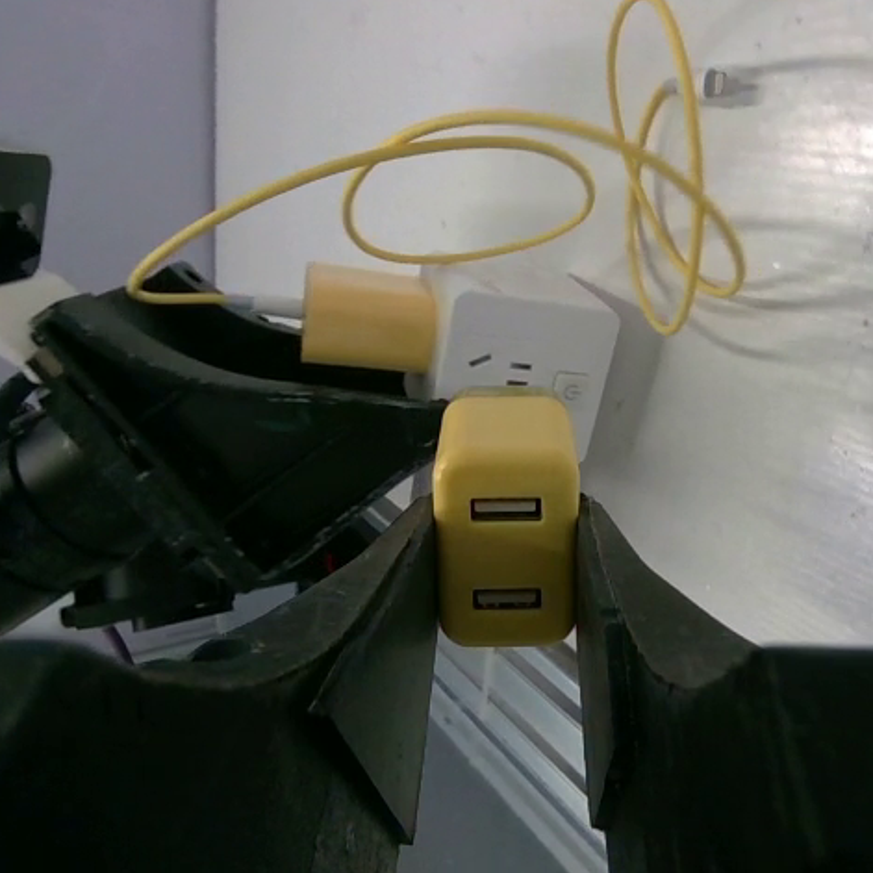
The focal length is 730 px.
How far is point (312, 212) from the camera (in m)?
0.498
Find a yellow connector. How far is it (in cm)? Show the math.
Pixel: (506, 468)
Edges: (436, 517), (575, 517)
Size in the image = 575 - 436 = 139 px
Real size ≈ 2.4 cm
Distance = focal length * real size / size in the image = 730 * 2.4 / 139 = 12.6 cm
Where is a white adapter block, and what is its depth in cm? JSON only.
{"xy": [518, 321], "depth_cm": 24.3}
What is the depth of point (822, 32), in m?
0.202
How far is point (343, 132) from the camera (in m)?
0.447
